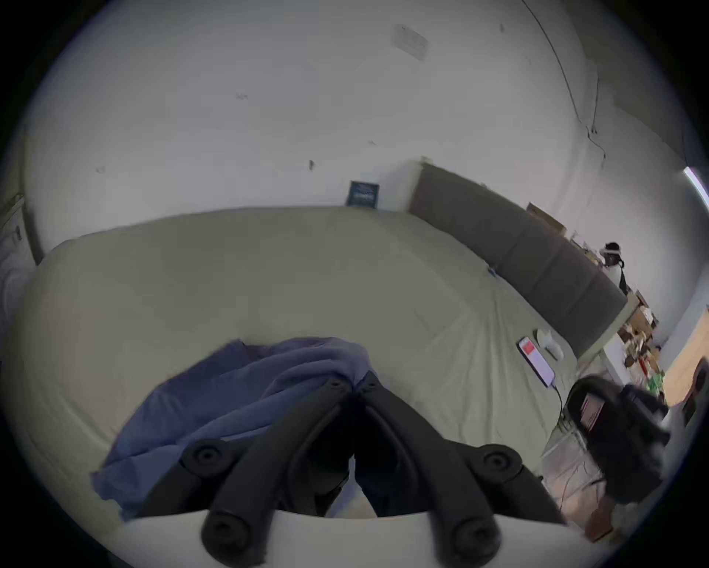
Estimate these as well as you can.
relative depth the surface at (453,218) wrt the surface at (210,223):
26 cm
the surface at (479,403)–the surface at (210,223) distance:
92 cm
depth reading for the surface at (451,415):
29 cm
